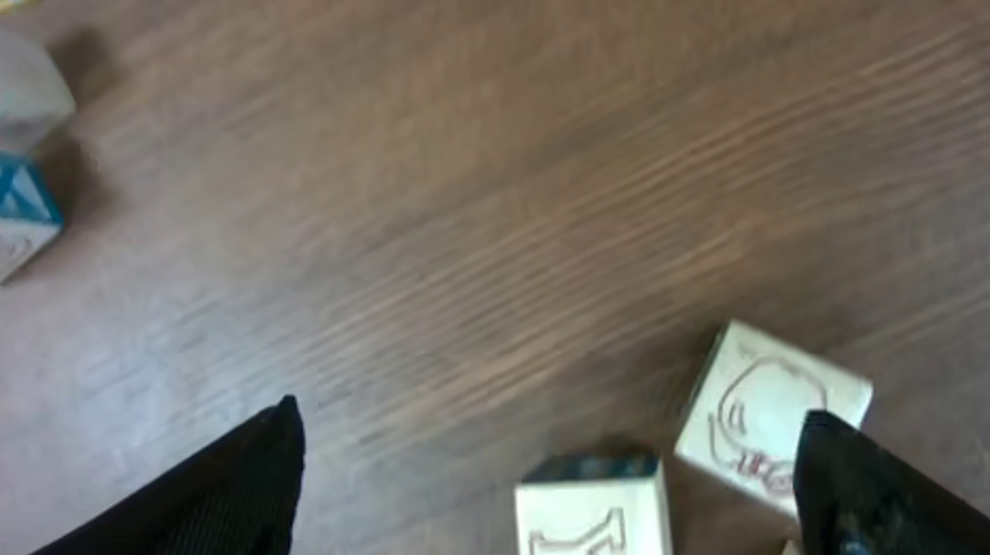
The straight-line distance between the gripper tips and the red drawing @ (774, 390) is 6.2 cm.
